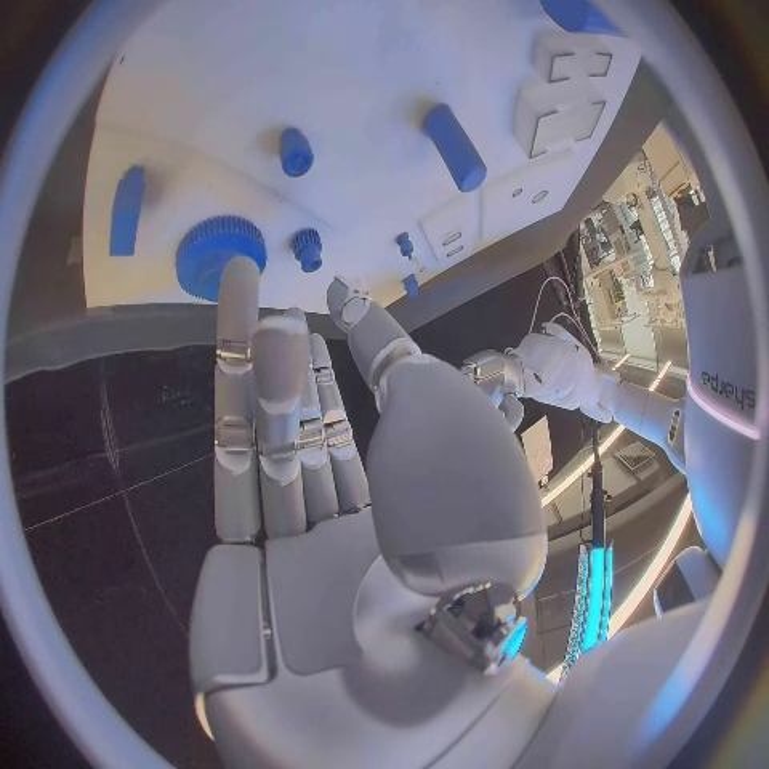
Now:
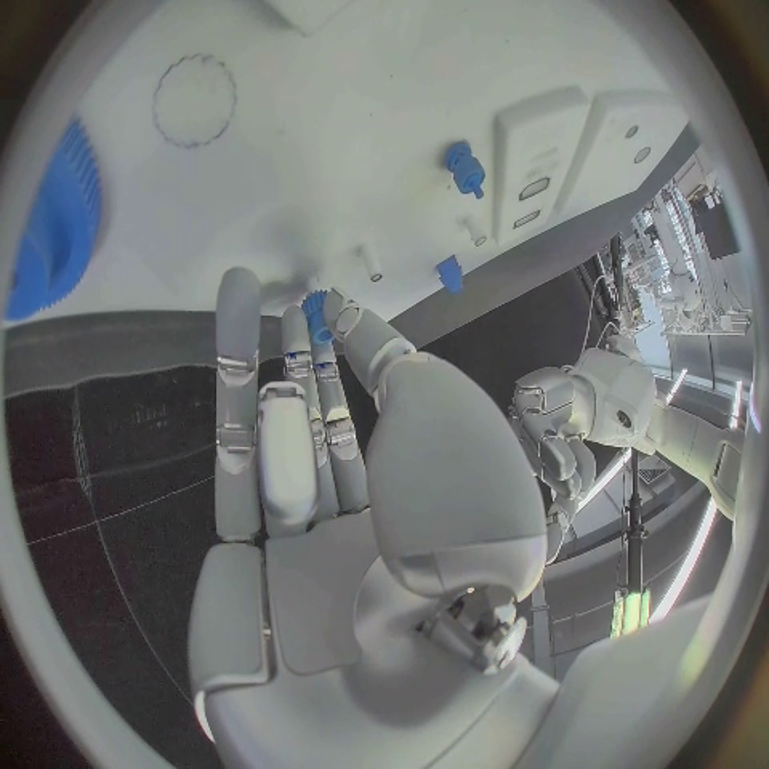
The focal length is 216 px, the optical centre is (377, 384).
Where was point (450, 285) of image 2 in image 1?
[411, 293]
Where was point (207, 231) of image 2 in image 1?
[291, 276]
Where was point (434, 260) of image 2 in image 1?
[400, 277]
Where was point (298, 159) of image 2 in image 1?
[332, 252]
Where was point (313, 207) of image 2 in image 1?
[335, 266]
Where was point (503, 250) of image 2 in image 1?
[450, 266]
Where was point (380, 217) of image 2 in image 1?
[365, 265]
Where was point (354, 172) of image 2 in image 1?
[354, 253]
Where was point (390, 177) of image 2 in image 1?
[369, 251]
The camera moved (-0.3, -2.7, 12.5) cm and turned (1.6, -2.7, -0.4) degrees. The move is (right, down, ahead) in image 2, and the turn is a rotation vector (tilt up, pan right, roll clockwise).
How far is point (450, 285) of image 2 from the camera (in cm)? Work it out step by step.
In image 1: (411, 293)
Lens distortion: too large to triangulate
Estimated depth ≈ 17.7 cm
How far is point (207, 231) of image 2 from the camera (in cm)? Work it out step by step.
In image 1: (291, 276)
Lens distortion: too large to triangulate
Estimated depth ≈ 6.1 cm
